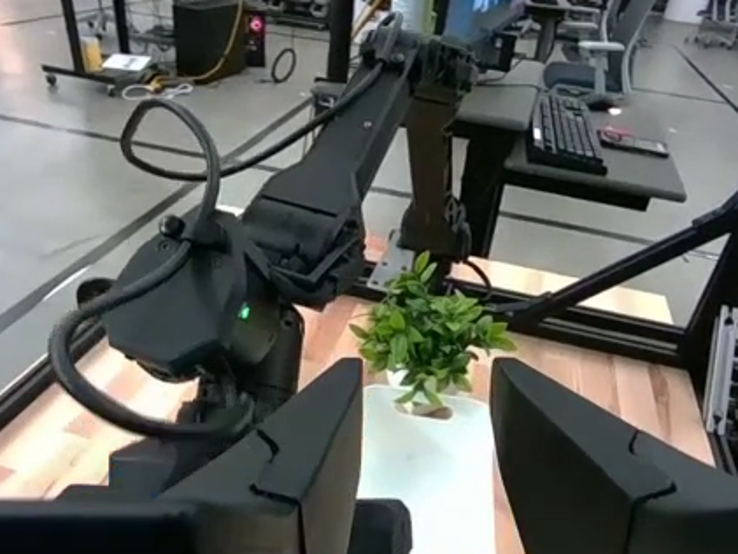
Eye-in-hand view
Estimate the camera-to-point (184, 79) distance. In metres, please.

4.54 m

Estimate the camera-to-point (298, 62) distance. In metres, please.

5.34 m

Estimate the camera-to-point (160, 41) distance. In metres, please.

4.83 m

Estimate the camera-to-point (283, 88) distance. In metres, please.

4.68 m

